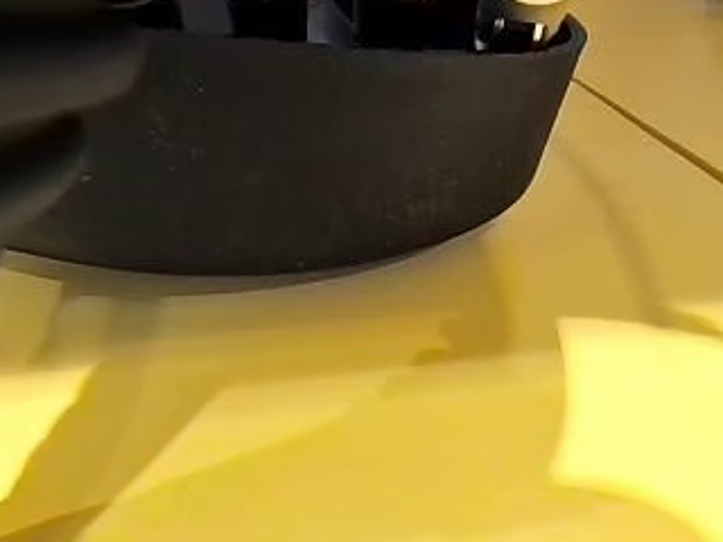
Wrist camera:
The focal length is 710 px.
Checking: how far is the point at 150,30 from my camera right now? No need to be exact. Write numbers in words.
twelve centimetres
For the log: distance between the point at 708,312 and the point at 288,434? No need to be exact. Write numbers in words.
nine centimetres
Distance from the point at 168,540 to the point at 403,405? No need to be exact. Write numbers in words.
five centimetres
Need depth of the point at 57,527 from the camera. No need to be exact. Write numbers in words.
ten centimetres
Say the depth of the point at 403,405. No need to be exact. Write numbers in words.
thirteen centimetres
how much further back is the point at 708,312 compared to the point at 168,540
No need to be exact. Write numbers in words.
five centimetres
camera to the point at 385,464 distance pls
No need to be exact. Write numbers in words.
twelve centimetres
